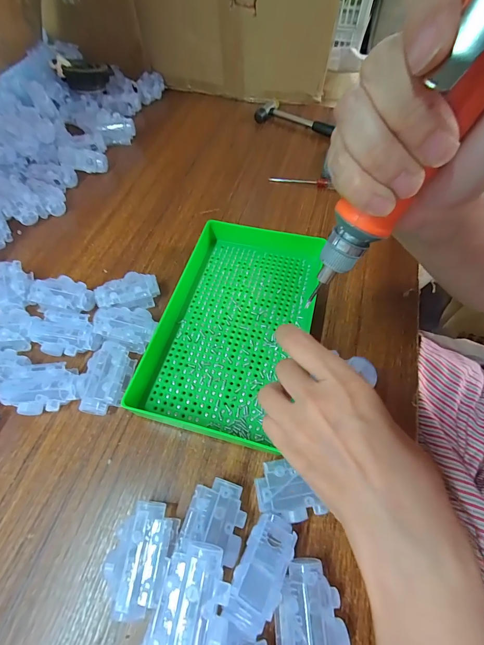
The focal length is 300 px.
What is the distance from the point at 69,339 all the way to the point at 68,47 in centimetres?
63.5

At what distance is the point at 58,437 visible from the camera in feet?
0.900

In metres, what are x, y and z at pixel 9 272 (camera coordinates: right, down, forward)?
(-0.271, -0.057, 0.345)

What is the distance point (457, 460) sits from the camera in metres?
0.338

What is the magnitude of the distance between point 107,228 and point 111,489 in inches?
13.32

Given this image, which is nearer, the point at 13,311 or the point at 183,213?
the point at 13,311

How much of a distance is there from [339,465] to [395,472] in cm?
2.7

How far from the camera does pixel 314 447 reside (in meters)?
0.168

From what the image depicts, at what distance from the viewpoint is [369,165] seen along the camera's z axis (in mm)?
138

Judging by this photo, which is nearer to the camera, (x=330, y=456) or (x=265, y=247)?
(x=330, y=456)

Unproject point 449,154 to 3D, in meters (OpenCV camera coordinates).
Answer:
(0.086, -0.069, 0.127)

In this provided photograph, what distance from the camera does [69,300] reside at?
329 millimetres

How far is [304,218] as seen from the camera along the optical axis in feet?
1.406

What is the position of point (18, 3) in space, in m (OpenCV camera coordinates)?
(-0.346, -0.492, 0.478)

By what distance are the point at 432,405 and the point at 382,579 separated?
338mm

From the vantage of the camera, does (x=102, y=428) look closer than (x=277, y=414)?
No

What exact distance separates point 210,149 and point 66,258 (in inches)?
11.67

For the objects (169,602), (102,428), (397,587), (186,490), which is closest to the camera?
(397,587)

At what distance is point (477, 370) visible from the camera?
1.382 feet

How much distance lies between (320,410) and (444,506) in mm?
70

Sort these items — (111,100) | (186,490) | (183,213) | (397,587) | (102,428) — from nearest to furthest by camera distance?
(397,587) < (186,490) < (102,428) < (183,213) < (111,100)

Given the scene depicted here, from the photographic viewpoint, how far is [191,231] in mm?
421

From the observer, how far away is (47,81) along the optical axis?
520 millimetres
